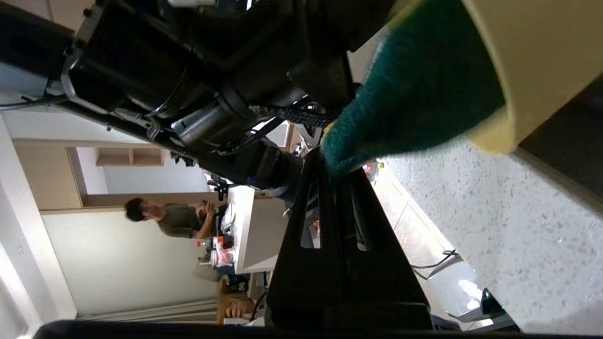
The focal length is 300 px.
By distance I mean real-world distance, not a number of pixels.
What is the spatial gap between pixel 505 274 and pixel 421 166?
0.123 metres

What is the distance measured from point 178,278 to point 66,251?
1320 millimetres

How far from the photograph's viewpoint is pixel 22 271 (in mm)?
2933

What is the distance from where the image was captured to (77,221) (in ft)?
10.640

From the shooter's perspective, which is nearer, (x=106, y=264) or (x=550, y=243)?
(x=550, y=243)

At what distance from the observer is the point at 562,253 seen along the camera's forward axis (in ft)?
0.618

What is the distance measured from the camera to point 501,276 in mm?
228

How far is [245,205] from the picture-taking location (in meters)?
1.540

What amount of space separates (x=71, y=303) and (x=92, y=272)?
57.9cm

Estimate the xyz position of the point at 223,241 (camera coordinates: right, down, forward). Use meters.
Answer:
(-0.449, 0.407, 1.734)

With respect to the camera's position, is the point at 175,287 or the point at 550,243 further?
the point at 175,287

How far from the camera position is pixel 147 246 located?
370.2 centimetres

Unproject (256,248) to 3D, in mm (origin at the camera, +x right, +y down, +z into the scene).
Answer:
(-259, 444, 1721)

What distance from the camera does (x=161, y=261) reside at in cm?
388.3

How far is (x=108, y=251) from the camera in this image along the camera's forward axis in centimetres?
354.9

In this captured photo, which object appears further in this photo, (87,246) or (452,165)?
(87,246)

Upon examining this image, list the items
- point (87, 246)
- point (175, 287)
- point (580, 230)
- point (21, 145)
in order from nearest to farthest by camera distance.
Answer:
point (580, 230) < point (21, 145) < point (87, 246) < point (175, 287)

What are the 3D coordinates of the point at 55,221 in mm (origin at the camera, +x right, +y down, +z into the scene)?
(-2572, 541, 3156)

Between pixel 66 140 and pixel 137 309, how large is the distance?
100.52 inches

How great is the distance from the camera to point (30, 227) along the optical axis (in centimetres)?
293.6

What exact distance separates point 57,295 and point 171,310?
4.435 feet

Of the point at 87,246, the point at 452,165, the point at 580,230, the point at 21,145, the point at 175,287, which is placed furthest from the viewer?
the point at 175,287
